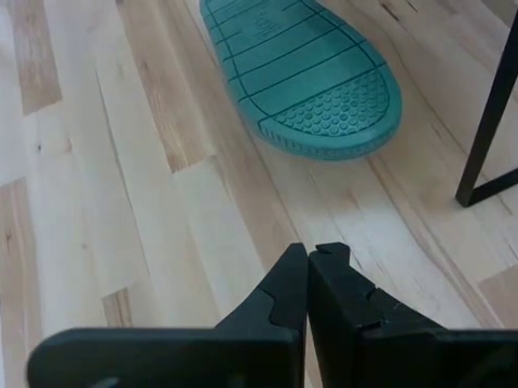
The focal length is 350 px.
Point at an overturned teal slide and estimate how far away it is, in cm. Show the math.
Pixel: (303, 75)
Endpoints: (225, 79), (395, 79)
Size in the image = 395 - 225 = 170 px
Real size ~ 12.1 cm
Distance = focal length * real size / size in the image = 350 * 12.1 / 170 = 24.9 cm
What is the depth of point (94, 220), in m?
0.315
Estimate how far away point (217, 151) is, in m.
0.320
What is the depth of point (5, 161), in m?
0.359
